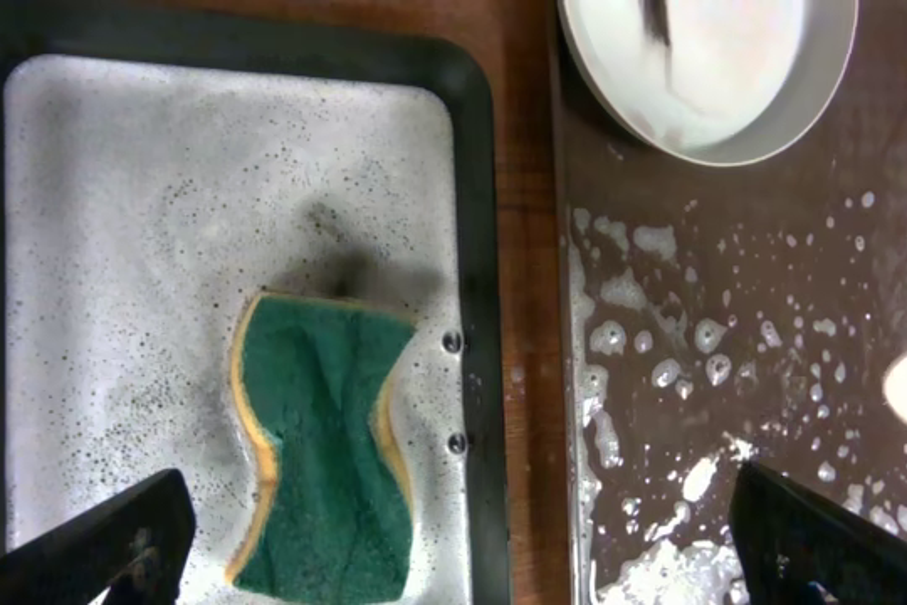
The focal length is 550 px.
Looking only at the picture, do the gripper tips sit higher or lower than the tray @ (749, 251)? The gripper tips are lower in the picture.
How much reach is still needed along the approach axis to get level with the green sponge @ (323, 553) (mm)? Around 75 mm forward.
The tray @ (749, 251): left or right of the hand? Confirmed: right.
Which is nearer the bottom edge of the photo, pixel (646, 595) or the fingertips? Pixel (646, 595) is closer to the bottom edge than the fingertips.
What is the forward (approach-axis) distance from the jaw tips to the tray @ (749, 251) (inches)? 8.9 in more.
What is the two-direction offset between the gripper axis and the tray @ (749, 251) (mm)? Go 164 mm right and 39 mm down.
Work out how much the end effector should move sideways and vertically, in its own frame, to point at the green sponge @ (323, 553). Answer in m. You'd move 0.055 m left and 0.107 m down.
